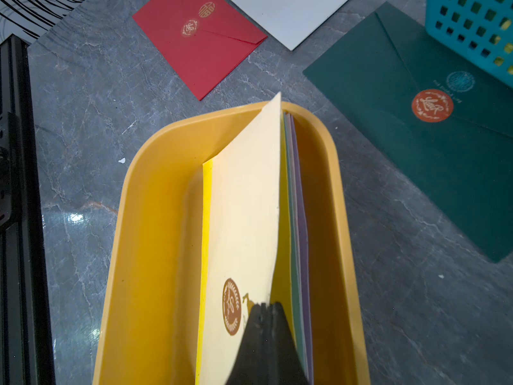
remaining TCP advance to the orange storage box @ (147, 349)?
A) 0.8 cm B) 3.3 cm C) 1.7 cm D) 6.7 cm
-> B) 3.3 cm
Should the TCP slide left or right to align with the orange storage box @ (147, 349)?
A) left B) right
-> A) left
wrist view, fingers at the orange storage box @ (147, 349), up or down?
A) down B) up
-> A) down
